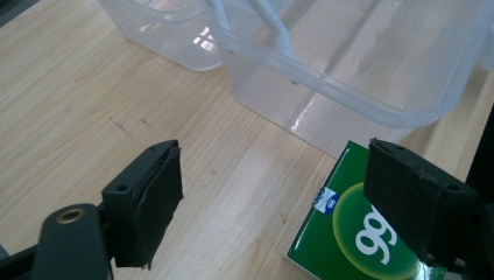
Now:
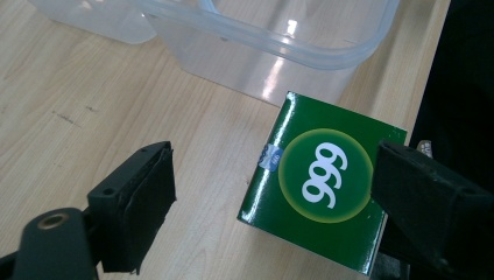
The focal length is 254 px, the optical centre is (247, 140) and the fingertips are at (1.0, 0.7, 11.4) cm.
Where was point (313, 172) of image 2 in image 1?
[368, 223]
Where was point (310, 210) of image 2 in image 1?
[362, 262]
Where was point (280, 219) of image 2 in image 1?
[330, 265]
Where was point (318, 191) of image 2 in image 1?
[372, 244]
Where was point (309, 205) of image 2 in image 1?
[362, 257]
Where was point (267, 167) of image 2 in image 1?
[322, 209]
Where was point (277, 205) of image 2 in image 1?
[329, 250]
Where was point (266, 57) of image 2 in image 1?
[323, 103]
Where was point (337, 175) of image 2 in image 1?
[392, 231]
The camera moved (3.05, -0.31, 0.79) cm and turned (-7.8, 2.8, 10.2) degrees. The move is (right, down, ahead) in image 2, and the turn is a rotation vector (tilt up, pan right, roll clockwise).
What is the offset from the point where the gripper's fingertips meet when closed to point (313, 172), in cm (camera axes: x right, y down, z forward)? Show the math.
Same point in image 1: (368, 223)
Lens distortion: small
Corrected for the turn = (368, 223) rotated by (7.8, -2.8, -10.2) degrees = (359, 165)
Parallax in x = 359 - 313 = 46 px
Pixels from centre = 359 - 247 = 112 px
Depth = (focal length * move right - pixels from centre * move ahead) / parallax = (254 * 3.05 - 112 * 0.79) / 46 = (774.7 - 88.48) / 46 = 686.22 / 46 = 14.9 cm
Right of the camera = (x - centre x) * depth / focal length = (313 - 247) * 14.9 / 254 = 3.9 cm
Down from the camera = (y - centre y) * depth / focal length = (172 - 140) * 14.9 / 254 = 1.9 cm
From the fingertips = (right, down, depth) - fingertips = (3.9, 1.9, 14.9) - (1.0, 0.7, 11.4) = (2.9, 1.2, 3.5) cm
Would the fingertips close on that exact spot? no
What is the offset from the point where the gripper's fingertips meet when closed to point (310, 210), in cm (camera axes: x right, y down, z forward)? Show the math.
Same point in image 1: (362, 262)
Lens distortion: small
Corrected for the turn = (362, 262) rotated by (7.8, -2.8, -10.2) degrees = (358, 201)
Parallax in x = 358 - 310 = 48 px
Pixels from centre = 358 - 247 = 111 px
Depth = (focal length * move right - pixels from centre * move ahead) / parallax = (254 * 3.05 - 111 * 0.79) / 48 = (774.7 - 87.69) / 48 = 687.01 / 48 = 14.3 cm
Right of the camera = (x - centre x) * depth / focal length = (310 - 247) * 14.3 / 254 = 3.5 cm
Down from the camera = (y - centre y) * depth / focal length = (210 - 140) * 14.3 / 254 = 3.9 cm
From the fingertips = (right, down, depth) - fingertips = (3.5, 3.9, 14.3) - (1.0, 0.7, 11.4) = (2.5, 3.2, 2.9) cm
Would the fingertips close on that exact spot? no
